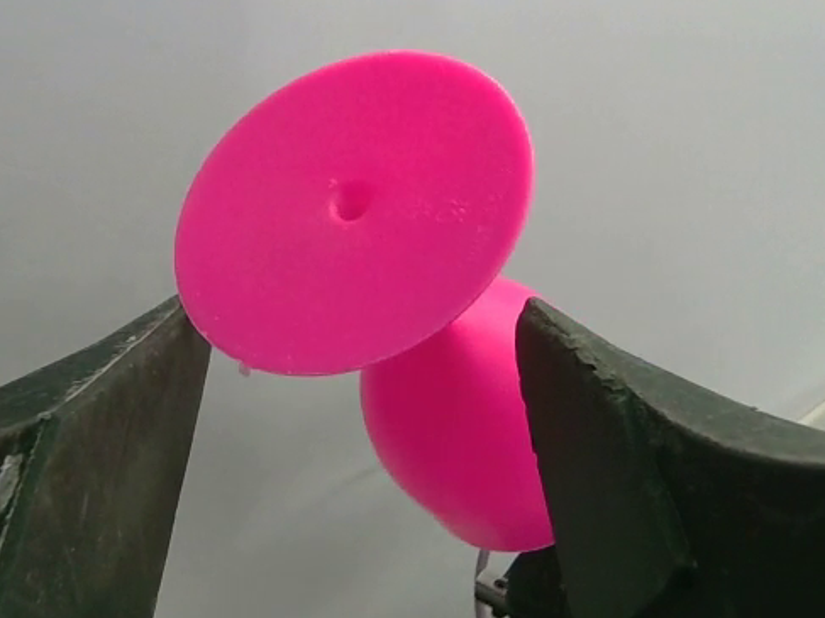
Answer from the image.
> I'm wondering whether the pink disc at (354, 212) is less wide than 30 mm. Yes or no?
no
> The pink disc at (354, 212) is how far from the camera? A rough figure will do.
about 126 mm
